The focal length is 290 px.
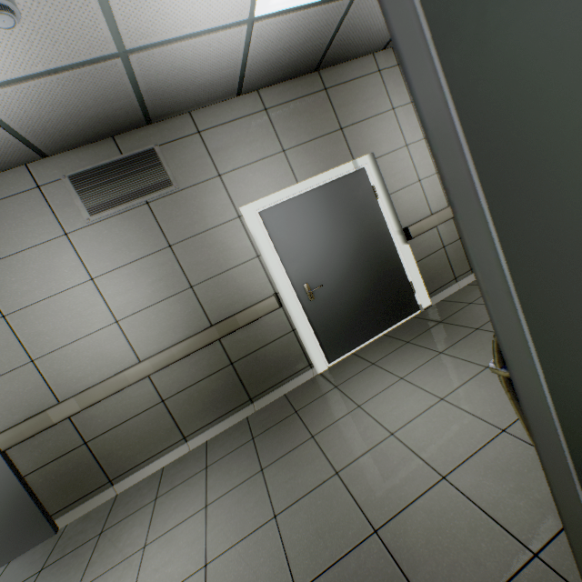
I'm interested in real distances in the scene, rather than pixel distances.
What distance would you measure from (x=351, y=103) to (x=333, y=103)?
9.8 inches

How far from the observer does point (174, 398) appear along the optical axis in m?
3.18

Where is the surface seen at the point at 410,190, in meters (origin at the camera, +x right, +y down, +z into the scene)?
(1.60, -1.35, 3.90)

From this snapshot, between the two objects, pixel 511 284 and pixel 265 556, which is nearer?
pixel 511 284

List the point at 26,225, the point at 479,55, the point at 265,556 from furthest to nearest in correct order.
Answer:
the point at 26,225 > the point at 265,556 > the point at 479,55

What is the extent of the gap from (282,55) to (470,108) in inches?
126

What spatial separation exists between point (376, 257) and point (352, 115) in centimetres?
179

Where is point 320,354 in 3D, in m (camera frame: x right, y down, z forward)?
(0.37, 0.78, 3.61)

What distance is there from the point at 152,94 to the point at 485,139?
9.91 feet

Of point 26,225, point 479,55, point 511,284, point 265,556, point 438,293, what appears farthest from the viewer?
point 438,293

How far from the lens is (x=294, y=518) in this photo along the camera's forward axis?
1885 millimetres

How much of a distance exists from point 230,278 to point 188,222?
0.75 meters

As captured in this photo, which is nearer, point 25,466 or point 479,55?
point 479,55

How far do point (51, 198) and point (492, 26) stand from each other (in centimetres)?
358

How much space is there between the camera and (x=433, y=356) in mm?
2889

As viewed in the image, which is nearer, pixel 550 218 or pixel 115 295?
pixel 550 218

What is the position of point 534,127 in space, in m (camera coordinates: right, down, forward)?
(0.31, -0.21, 0.38)

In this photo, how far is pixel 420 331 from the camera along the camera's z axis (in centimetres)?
349

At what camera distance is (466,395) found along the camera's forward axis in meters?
2.23

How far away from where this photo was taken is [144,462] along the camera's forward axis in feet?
10.3

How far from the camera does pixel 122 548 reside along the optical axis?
2.29 metres

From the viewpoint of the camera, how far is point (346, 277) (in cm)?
367

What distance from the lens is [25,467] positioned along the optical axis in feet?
9.30
